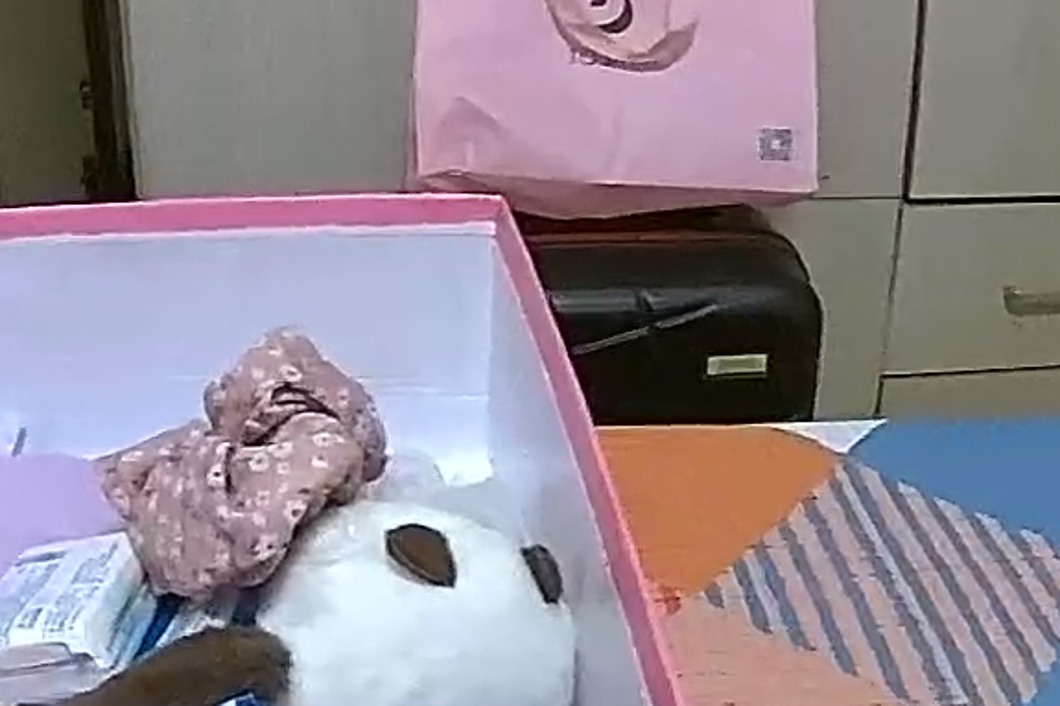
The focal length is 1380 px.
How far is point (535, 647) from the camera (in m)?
0.333
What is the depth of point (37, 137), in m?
1.311
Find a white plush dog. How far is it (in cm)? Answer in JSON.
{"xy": [424, 620], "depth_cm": 32.1}
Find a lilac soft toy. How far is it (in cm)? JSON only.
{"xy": [0, 518], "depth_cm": 42.4}
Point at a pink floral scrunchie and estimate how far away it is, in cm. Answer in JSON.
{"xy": [249, 463], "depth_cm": 34.2}
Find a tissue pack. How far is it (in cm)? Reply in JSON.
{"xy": [56, 620], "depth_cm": 33.3}
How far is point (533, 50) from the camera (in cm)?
102.1
